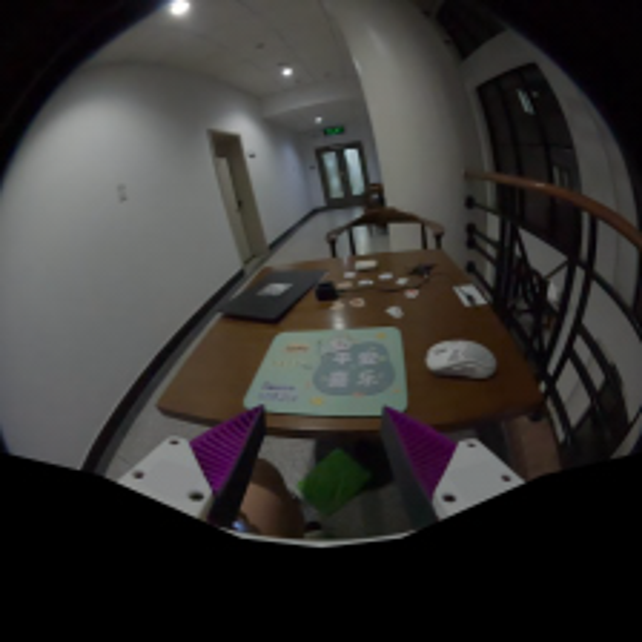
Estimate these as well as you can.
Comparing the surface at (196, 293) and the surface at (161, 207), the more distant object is the surface at (196, 293).
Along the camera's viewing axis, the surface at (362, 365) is 42.2 cm out.
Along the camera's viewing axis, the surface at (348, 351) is 46.2 cm out.
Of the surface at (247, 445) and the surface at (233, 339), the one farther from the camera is the surface at (233, 339).
